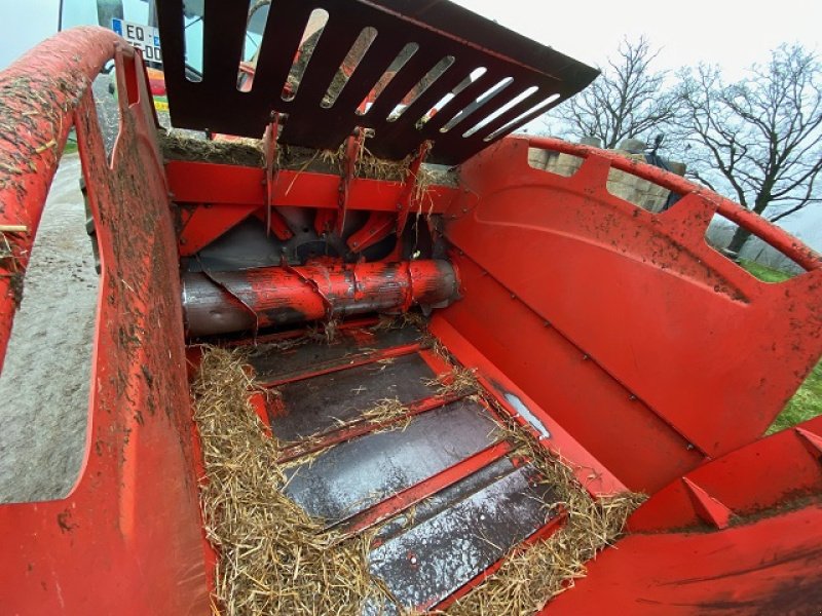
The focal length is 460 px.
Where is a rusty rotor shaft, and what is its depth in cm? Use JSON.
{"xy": [310, 293], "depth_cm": 236.8}
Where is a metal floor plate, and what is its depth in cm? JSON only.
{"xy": [388, 460], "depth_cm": 203.1}
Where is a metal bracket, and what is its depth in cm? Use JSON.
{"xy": [271, 181], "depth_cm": 217.1}
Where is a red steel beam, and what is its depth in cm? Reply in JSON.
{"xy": [289, 189], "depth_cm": 225.7}
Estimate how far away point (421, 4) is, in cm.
160.2
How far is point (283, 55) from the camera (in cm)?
168.9
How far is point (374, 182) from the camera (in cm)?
243.2
